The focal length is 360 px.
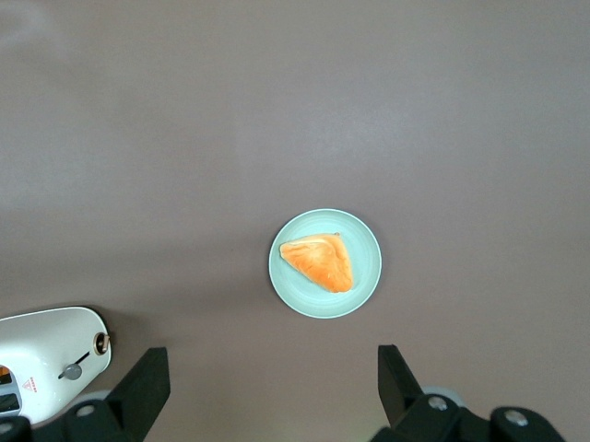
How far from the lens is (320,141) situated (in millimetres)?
626

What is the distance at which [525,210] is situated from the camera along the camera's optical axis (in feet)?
2.116

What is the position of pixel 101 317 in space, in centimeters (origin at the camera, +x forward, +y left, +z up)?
(66.0, 36.9, -17.9)

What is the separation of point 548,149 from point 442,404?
70.1cm

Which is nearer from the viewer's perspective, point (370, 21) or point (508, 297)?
point (370, 21)

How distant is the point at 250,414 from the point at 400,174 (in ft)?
1.774

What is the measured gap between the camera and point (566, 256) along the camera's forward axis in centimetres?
65.6

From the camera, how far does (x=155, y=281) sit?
0.653 m

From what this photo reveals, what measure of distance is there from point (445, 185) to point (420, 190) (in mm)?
46

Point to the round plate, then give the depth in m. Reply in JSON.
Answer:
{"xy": [364, 275], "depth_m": 0.643}

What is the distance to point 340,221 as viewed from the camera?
63.4cm

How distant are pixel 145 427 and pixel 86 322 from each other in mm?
599

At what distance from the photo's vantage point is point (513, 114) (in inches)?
24.58

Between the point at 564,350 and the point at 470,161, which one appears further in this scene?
the point at 564,350

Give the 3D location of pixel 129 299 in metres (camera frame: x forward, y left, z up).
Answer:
(0.657, 0.315, -0.145)

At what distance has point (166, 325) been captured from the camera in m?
0.664

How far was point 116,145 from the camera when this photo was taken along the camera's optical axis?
0.622 m
